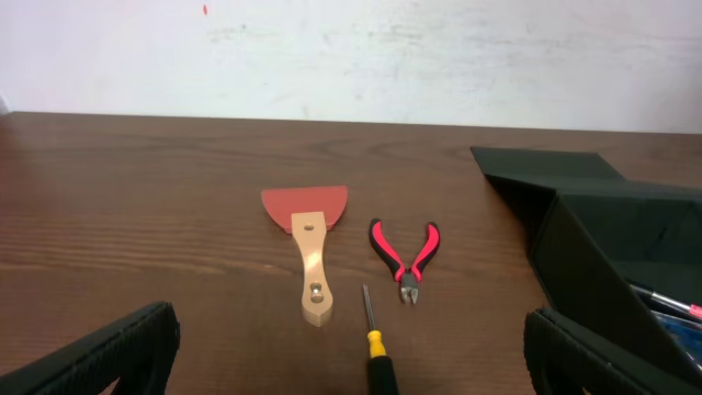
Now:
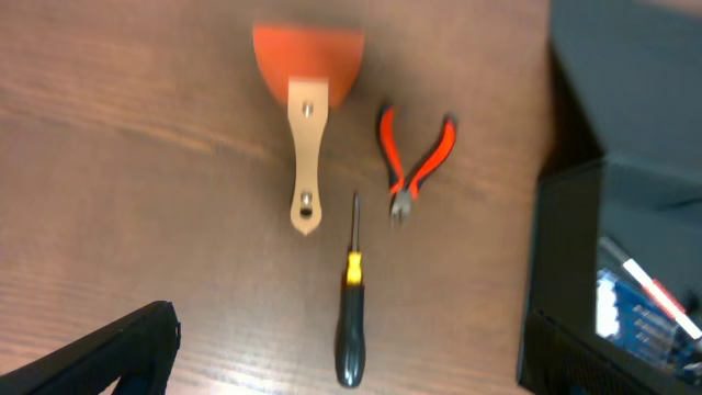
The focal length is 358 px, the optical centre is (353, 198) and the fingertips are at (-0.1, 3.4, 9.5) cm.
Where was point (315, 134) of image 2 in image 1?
[317, 243]
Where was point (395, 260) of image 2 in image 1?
[418, 337]
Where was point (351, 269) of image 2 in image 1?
[373, 344]
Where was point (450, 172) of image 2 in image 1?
[445, 261]
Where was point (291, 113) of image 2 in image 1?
[295, 233]
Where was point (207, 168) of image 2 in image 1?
[221, 285]
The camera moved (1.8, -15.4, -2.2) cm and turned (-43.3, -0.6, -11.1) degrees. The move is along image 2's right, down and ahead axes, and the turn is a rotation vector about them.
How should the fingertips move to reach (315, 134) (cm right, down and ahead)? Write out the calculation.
In image 1: (317, 243)
Lens distortion: small
Without the rotation = (317, 243) rotated by (43.3, 0.6, 11.1) degrees = (335, -72)
Disparity in y = -72 - 134 = -206 px
Pixels from centre = -72 - 198 = -270 px
Depth = (focal length · move down - pixels from centre · move ahead) / disparity = (358 · (-15.4) - (-270) · (-2.2)) / (-206) = (-5513.2 - 594) / (-206) = -6107.2 / (-206) = 29.6 cm
Right of the camera = (x - centre x) · depth / focal length = (315 - 353) · 29.6 / 358 = -3.1 cm
Down from the camera = (y - centre y) · depth / focal length = (134 - 198) · 29.6 / 358 = -5.3 cm
From the fingertips = (right, down, depth) - fingertips = (-3.1, -5.3, 29.6) - (-0.1, 3.4, 9.5) = (-3.0, -8.7, 20.1) cm
Would closing now pinch that exact spot? no
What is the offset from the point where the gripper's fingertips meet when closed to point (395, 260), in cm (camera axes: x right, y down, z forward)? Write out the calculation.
In image 1: (418, 337)
Lens distortion: small
Without the rotation = (418, 337) rotated by (43.3, 0.6, 11.1) degrees = (421, 65)
Disparity in y = 65 - 260 = -195 px
Pixels from centre = 65 - 198 = -133 px
Depth = (focal length · move down - pixels from centre · move ahead) / disparity = (358 · (-15.4) - (-133) · (-2.2)) / (-195) = (-5513.2 - 292.6) / (-195) = -5805.8 / (-195) = 29.8 cm
Right of the camera = (x - centre x) · depth / focal length = (395 - 353) · 29.8 / 358 = 3.5 cm
Down from the camera = (y - centre y) · depth / focal length = (260 - 198) · 29.8 / 358 = 5.2 cm
From the fingertips = (right, down, depth) - fingertips = (3.5, 5.2, 29.8) - (-0.1, 3.4, 9.5) = (3.6, 1.8, 20.3) cm
Would closing now pinch that exact spot? no
